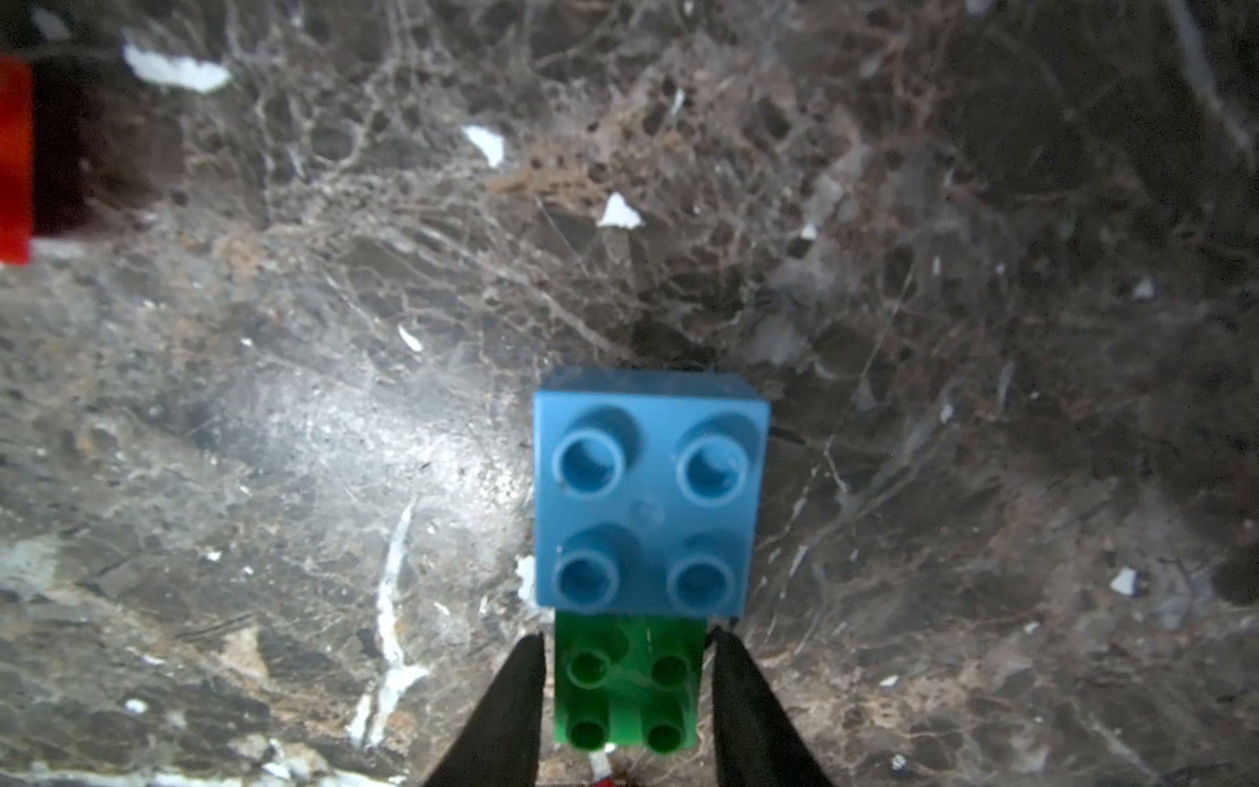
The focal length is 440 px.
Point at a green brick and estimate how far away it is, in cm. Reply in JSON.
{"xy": [653, 709], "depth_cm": 8.7}
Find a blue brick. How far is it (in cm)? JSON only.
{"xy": [649, 444], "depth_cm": 6.1}
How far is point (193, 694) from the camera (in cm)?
11.8
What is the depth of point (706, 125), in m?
0.086
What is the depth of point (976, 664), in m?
0.117
